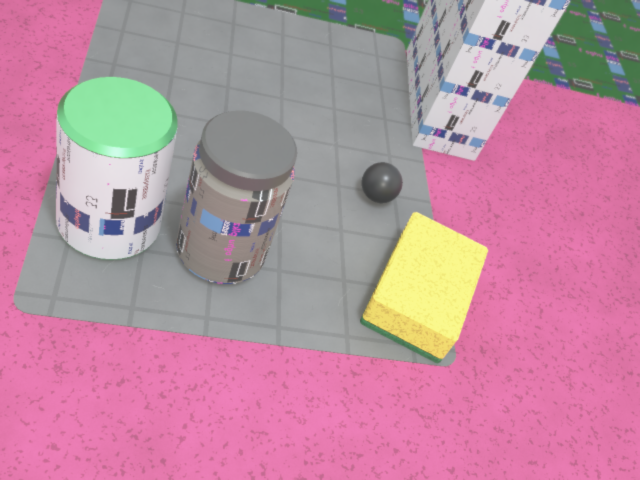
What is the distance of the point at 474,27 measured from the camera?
1.969 ft

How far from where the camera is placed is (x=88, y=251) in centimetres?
51.1

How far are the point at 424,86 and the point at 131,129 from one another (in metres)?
0.337

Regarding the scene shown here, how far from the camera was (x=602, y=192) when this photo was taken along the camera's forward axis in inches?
28.97

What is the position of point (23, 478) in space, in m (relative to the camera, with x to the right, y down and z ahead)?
(-0.167, 0.135, 0.414)

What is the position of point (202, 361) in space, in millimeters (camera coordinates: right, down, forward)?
(-79, 82, 492)

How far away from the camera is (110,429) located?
0.446 metres

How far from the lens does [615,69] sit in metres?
2.488

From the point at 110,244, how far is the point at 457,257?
25.9 centimetres

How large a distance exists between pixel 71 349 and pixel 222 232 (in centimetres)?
12.2

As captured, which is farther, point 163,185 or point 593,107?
point 593,107

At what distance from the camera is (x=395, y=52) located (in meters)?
0.794

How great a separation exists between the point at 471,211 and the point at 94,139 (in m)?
0.353

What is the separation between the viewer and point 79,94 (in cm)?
46.2

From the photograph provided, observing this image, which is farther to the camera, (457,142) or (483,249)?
(457,142)

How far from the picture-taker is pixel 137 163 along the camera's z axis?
452 mm

